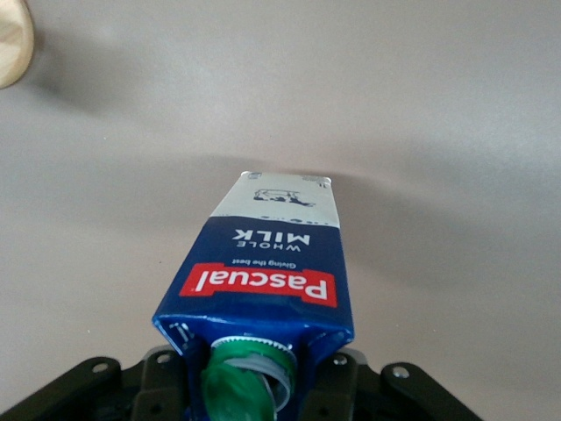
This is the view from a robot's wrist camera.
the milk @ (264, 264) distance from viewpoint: 14 centimeters
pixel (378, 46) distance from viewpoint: 34 centimeters
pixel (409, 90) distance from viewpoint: 35 centimeters
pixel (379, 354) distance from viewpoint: 44 centimeters
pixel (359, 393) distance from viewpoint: 11 centimeters
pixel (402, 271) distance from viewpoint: 41 centimeters
